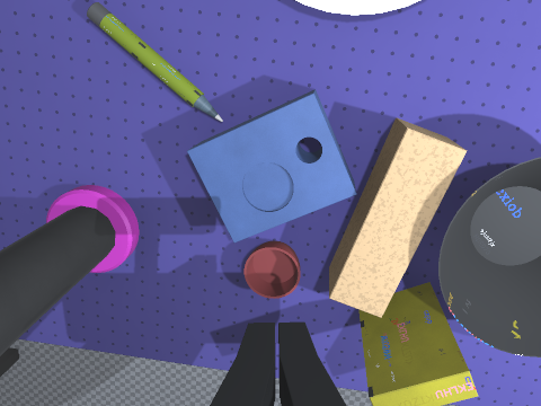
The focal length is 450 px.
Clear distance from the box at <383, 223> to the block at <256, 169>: 1.2 centimeters
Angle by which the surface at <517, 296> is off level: 58°
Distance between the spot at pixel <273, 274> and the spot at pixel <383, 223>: 14.1 centimeters
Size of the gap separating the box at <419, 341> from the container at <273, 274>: 6.9 centimeters
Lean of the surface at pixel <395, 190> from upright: 90°
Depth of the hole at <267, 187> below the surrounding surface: 0.3 centimeters
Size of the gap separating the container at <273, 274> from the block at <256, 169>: 2.1 centimeters
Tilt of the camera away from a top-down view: 19°
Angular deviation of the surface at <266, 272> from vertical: 89°
